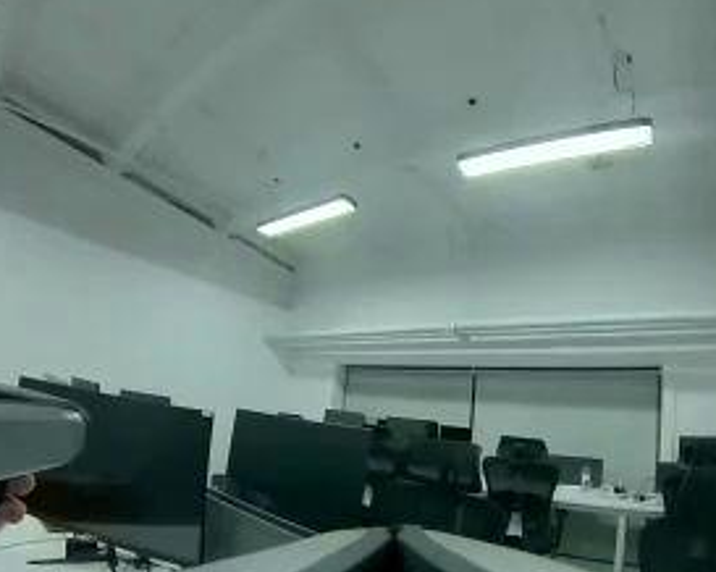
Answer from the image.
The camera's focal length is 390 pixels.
Guess how far the spot at pixel (100,203) is from the lens. [metres] Format: JSON

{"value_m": 3.85}

The spot at pixel (177,447) — depth? [metres] Format: JSON

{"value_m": 0.82}

If I'm looking through this camera, how far away is the spot at pixel (255,261)? [metres] Format: JSON

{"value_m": 5.30}

Next: depth of the spot at pixel (510,226) minus depth of the spot at pixel (628,397). [metres] Format: JSON

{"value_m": 0.93}

Which one is more distant from the lens: the spot at pixel (615,423) or the spot at pixel (276,366)? Format: JSON

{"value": "spot at pixel (276,366)"}

Measure how far the spot at pixel (615,423) and the spot at pixel (177,447) are from each other. [metres] Format: JSON

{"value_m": 3.42}

